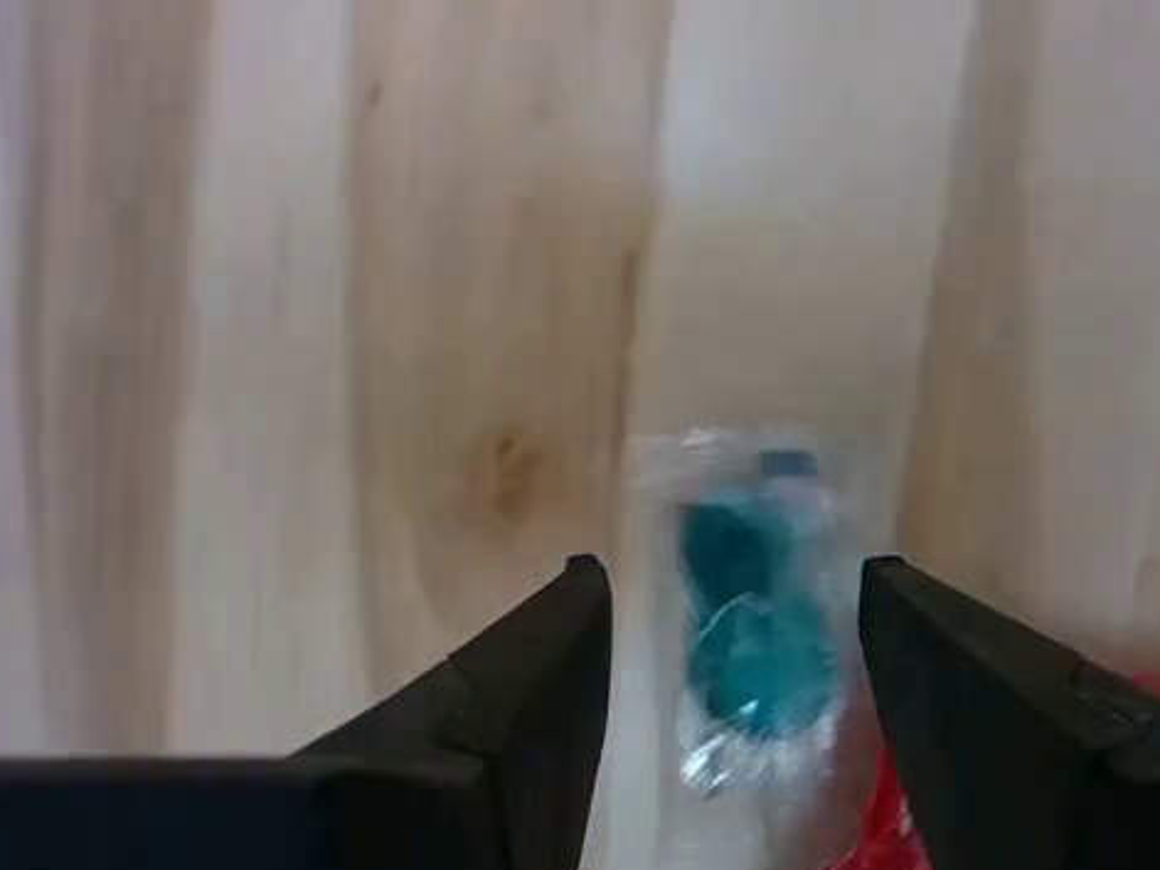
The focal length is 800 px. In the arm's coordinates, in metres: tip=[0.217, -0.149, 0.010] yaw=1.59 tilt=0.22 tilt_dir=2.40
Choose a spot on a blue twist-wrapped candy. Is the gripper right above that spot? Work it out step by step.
Blue twist-wrapped candy: pixel (752, 624)
Going straight down, the gripper lands at: (712, 548)
Error right in the image: about 0.007 m
Error up in the image: about -0.014 m
Image right, in the arm's axes = (cos(yaw), sin(yaw)) = (cos(1.59), sin(1.59)) = (-0.019, 1.000)
Image up, in the arm's axes = (-sin(yaw), cos(yaw)) = (-1.000, -0.019)
Move = error right * image right + error up * image up = 0.007 * (-0.019, 1.000) + (-0.014) * (-1.000, -0.019) = (0.014, 0.007) m
Target = tip + move = (0.217, -0.149) + (0.014, 0.007) = (0.231, -0.142) m
Distance to move = sqrt(0.014^2 + 0.007^2) = 0.016 m
Lined up (within 0.02 m)? 0.016 < 0.02, so yes
